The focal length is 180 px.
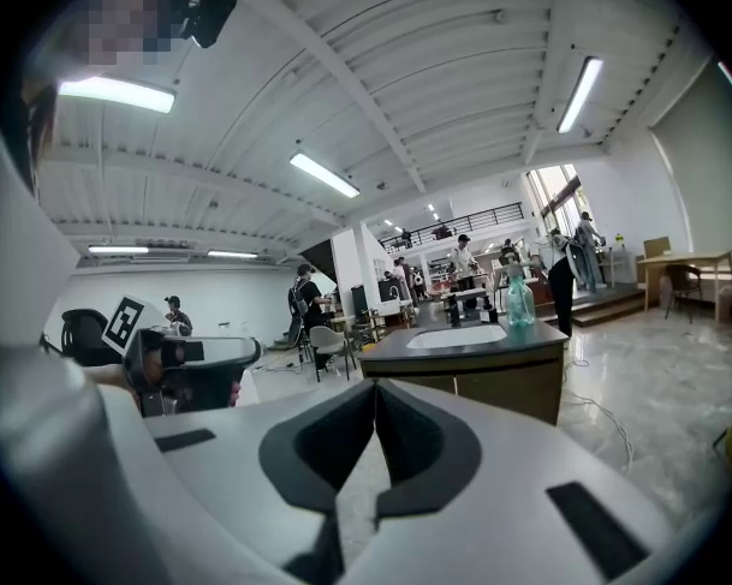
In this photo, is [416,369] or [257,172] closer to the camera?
[416,369]

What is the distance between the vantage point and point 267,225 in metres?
3.49

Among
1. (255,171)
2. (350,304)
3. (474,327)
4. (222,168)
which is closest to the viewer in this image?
(474,327)

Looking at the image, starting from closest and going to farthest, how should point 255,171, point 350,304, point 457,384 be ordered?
point 457,384, point 255,171, point 350,304

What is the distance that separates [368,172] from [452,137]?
1332 mm

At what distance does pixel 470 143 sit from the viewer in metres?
1.93

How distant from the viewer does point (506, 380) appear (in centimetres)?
49.5

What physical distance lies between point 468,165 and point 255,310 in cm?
615.4

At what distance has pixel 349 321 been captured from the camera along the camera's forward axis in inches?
170.83

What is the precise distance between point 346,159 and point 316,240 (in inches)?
97.60

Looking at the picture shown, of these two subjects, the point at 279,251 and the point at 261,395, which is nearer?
the point at 261,395

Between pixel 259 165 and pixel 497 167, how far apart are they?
3682 millimetres

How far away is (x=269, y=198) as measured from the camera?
7.985ft

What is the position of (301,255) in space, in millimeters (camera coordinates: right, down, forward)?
(-1946, -1109, 5220)

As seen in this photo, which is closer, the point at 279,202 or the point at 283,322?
the point at 279,202

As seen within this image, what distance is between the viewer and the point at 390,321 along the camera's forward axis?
3.69 metres

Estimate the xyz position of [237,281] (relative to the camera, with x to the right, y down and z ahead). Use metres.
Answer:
(-3.608, -0.293, 4.520)

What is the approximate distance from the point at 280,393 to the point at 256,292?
3730mm

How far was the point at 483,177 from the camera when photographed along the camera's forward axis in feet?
8.04

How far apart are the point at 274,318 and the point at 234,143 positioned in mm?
4788

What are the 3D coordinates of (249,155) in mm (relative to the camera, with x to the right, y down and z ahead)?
(-1394, -1602, 1631)

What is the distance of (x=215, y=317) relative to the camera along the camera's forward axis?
13.151 ft

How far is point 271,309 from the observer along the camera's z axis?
5218 mm
